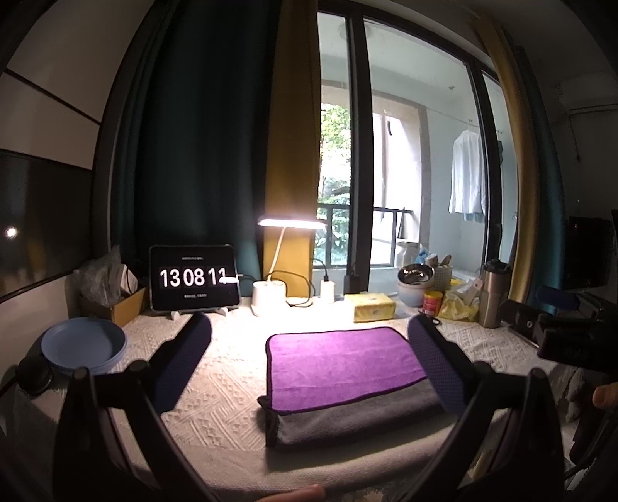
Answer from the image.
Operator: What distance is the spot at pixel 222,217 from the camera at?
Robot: 64.0 cm.
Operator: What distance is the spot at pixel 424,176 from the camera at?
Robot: 230.1 cm.
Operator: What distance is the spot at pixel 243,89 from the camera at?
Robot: 52.7 cm.
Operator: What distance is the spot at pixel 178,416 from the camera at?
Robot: 21.6 cm.
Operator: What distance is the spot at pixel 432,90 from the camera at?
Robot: 199.1 cm.
